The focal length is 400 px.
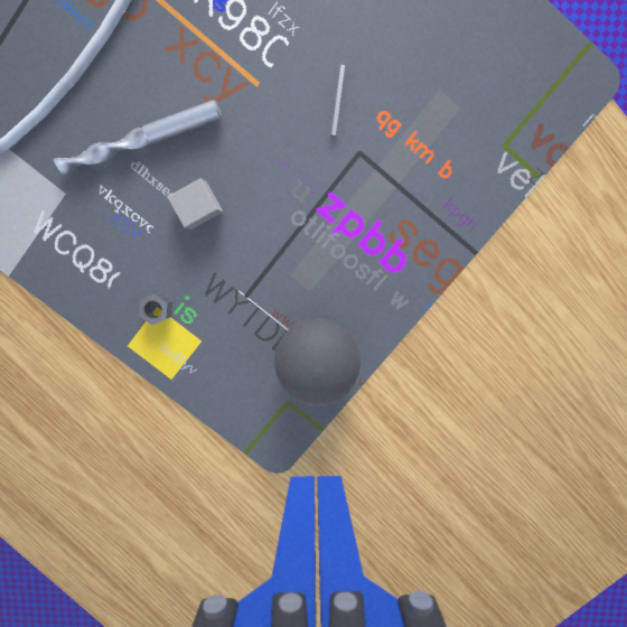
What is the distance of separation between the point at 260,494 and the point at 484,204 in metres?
0.271

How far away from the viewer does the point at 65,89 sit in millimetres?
261

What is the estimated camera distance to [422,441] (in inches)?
11.87

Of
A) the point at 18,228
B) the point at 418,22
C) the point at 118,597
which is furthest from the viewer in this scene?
the point at 118,597

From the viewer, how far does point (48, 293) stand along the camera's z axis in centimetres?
28.7

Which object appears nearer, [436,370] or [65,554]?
[436,370]

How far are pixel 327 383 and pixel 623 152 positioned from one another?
9.98 inches

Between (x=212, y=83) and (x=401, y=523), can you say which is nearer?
(x=212, y=83)

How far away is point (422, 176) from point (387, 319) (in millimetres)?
102

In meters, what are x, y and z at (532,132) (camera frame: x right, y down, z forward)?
(0.147, -0.121, 0.267)

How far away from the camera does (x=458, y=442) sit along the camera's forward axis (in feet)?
0.989

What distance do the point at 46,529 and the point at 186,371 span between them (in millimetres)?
176

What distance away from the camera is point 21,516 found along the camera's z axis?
12.38 inches

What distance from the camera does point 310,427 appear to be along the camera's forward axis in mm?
300

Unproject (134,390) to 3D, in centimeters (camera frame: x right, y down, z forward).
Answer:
(-13.4, 5.7, 29.8)

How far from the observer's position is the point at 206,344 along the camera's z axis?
0.291 m

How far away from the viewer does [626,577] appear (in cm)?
115.6

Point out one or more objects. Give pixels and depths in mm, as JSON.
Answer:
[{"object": "nut", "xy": [147, 311], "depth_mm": 282}, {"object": "block", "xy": [195, 204], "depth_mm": 260}]
